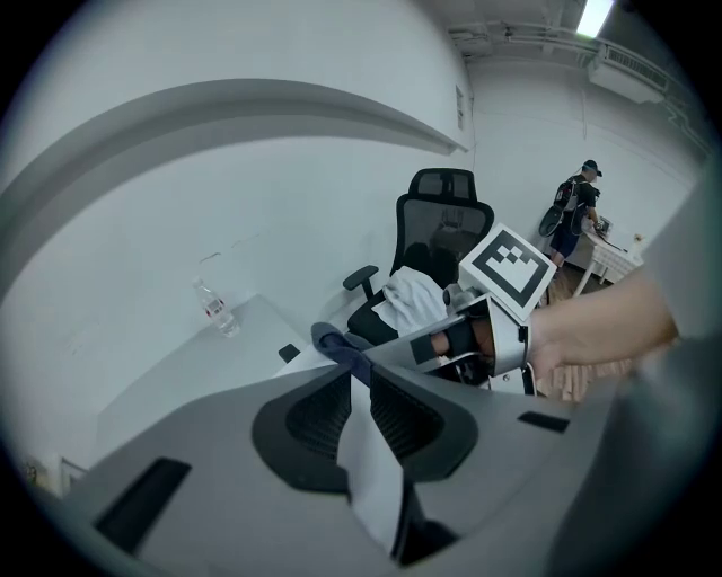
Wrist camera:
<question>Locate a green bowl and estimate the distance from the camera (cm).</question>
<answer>This photo doesn't show any green bowl.</answer>
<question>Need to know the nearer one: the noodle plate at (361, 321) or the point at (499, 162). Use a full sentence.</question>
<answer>I can't spot any noodle plate.</answer>
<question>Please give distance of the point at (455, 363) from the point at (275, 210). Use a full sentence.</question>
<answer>distance from the point at (455, 363) to the point at (275, 210) is roughly 73.6 cm</answer>
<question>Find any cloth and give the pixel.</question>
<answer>(339, 342)</answer>
